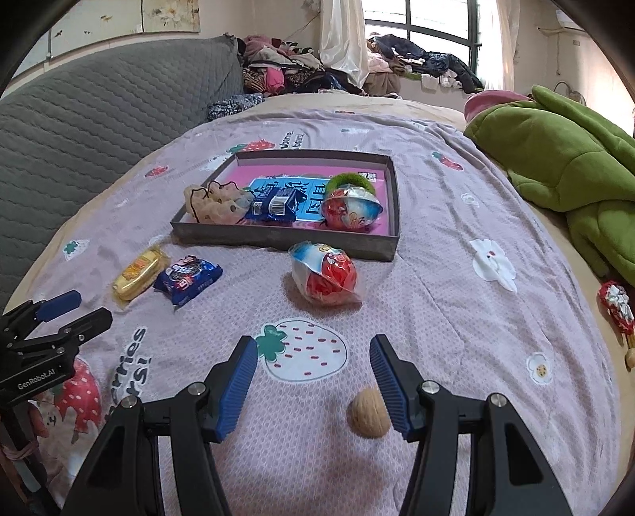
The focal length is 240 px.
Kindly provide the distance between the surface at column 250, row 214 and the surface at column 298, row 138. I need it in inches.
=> 13.7
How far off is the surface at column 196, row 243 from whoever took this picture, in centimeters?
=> 30.5
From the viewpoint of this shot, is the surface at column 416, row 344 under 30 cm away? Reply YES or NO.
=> YES.
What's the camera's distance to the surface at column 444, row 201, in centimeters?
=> 33.5
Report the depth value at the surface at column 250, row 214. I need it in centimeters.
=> 30.7
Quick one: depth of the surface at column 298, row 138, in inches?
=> 20.9
